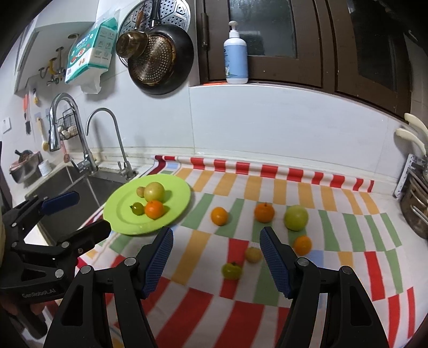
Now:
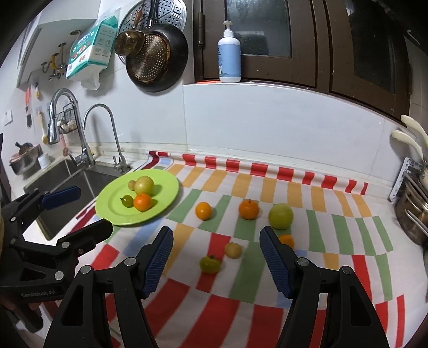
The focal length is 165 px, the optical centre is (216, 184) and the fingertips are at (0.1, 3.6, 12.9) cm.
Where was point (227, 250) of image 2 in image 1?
[248, 255]
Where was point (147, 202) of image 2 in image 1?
[159, 209]
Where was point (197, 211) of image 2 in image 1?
[212, 216]
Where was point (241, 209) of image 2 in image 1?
[257, 213]
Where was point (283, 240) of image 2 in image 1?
[302, 241]
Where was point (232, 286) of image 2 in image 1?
[256, 291]
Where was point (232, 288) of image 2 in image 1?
[256, 293]
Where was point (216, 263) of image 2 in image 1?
[238, 269]
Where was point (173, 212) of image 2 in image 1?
[187, 219]
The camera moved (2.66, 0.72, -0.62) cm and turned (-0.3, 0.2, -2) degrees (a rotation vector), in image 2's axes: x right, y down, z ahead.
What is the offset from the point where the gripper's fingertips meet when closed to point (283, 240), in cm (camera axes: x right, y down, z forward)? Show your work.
Match in image 1: (302, 241)
Lens distortion: too large to triangulate
Depth ≈ 23.7 cm
Right of the camera ≈ 10.8 cm
Down from the camera ≈ 8.9 cm
Offset = (right, down, depth) − fingertips = (10.8, 8.9, 23.7) − (0.1, 3.6, 12.9) = (10.7, 5.3, 10.8) cm
Would the fingertips close on that exact spot? no
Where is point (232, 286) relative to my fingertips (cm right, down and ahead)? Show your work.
Match in image 1: (256, 291)
Lens distortion: too large to triangulate
Depth ≈ 20.2 cm
Right of the camera ≈ 2.3 cm
Down from the camera ≈ 14.5 cm
Offset = (right, down, depth) − fingertips = (2.3, 14.5, 20.2) − (0.1, 3.6, 12.9) = (2.2, 10.9, 7.3) cm
Would the fingertips close on that exact spot? no
